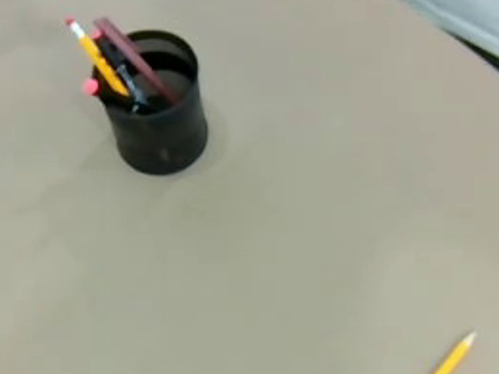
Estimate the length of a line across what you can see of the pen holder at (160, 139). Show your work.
Real size ~ 12.0 cm
Edges: (138, 31), (164, 172)
Size in the image = sqrt((164 - 138)**2 + (172 - 31)**2) = 143 px
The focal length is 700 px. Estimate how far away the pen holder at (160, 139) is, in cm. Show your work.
Depth = focal length * real size / size in the image = 700 * 12.0 / 143 = 58.7 cm
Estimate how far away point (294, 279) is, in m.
0.554
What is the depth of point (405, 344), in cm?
52.7
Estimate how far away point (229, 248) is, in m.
0.569
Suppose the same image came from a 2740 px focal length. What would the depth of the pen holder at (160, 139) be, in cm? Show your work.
Depth = focal length * real size / size in the image = 2740 * 12.0 / 143 = 229.9 cm
